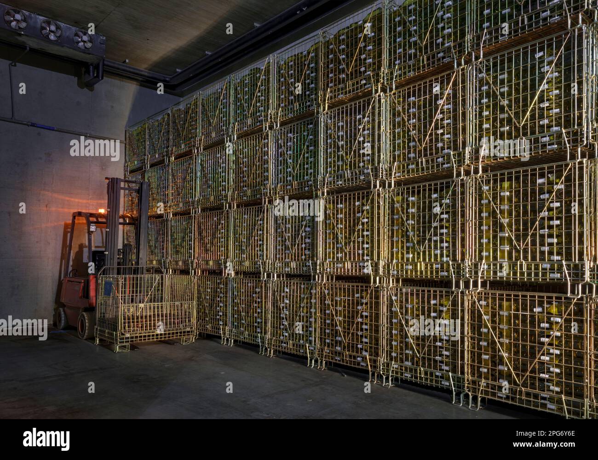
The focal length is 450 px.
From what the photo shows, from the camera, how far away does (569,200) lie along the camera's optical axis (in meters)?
5.80

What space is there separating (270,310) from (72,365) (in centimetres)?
413

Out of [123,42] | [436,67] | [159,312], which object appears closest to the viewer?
[436,67]

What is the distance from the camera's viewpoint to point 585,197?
18.3 feet

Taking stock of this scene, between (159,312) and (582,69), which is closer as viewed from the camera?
(582,69)

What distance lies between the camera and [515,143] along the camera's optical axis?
6.32 metres

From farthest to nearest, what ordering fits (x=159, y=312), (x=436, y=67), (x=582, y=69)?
(x=159, y=312) → (x=436, y=67) → (x=582, y=69)

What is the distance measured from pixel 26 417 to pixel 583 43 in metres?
8.64

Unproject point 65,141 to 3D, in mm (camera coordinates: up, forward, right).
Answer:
(2864, 14555, -7604)

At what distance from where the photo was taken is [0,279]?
13.1 meters

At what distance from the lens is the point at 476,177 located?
6.68 meters

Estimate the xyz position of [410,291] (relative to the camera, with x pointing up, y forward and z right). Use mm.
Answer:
(-1029, 7445, 1847)

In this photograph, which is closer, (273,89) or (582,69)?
(582,69)

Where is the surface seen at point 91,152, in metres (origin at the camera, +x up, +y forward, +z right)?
(2.65, 15.41, -7.15)

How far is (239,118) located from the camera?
1171cm

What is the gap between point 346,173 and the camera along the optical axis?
28.5 ft

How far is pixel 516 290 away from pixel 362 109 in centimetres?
423

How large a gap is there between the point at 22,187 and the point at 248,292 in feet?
26.8

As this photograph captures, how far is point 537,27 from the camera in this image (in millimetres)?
6098

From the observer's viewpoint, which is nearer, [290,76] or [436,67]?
[436,67]

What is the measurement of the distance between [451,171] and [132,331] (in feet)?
25.5

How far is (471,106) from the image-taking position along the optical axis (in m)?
6.83

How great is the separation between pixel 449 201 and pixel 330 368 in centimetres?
412
